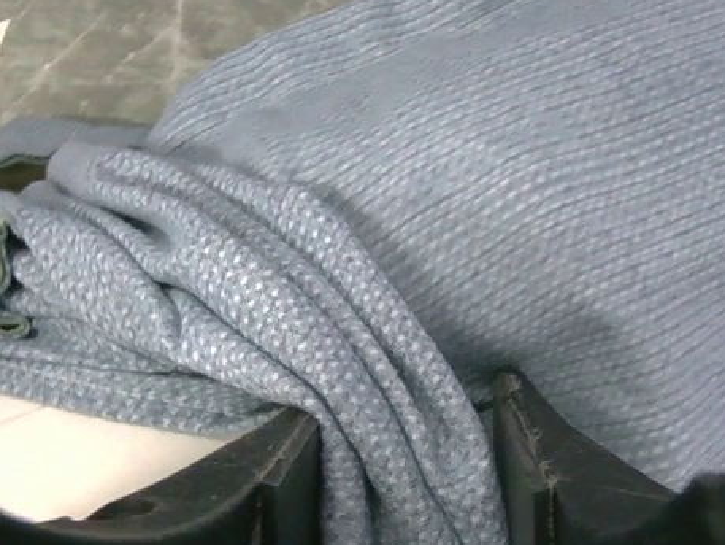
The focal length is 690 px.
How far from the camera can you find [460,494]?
12.2cm

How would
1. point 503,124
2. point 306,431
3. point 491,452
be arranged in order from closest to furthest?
point 306,431, point 491,452, point 503,124

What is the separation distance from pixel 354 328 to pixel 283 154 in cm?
4.7

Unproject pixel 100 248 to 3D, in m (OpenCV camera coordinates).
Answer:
(-0.052, -0.005, 0.146)

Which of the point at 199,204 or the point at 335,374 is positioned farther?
the point at 199,204

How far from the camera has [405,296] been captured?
143 mm

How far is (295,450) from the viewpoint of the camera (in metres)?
0.097

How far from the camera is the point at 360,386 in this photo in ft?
0.403

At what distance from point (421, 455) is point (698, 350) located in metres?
0.076

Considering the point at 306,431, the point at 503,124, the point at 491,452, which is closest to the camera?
the point at 306,431

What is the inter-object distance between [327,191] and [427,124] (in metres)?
0.026

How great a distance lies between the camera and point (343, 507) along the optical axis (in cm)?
12.2

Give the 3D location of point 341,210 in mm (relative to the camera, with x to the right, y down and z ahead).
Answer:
(-4, -13, 145)

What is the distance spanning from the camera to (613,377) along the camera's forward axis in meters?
0.149

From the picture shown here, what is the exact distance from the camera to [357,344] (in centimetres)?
12.7

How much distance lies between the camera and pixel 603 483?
78 mm

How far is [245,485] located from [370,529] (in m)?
0.046

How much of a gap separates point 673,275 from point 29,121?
1.104 ft

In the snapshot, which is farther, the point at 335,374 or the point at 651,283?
the point at 651,283

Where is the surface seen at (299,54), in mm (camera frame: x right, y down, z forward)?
(-16, -56, 184)

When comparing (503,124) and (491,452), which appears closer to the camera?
(491,452)

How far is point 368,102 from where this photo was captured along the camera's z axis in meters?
0.162
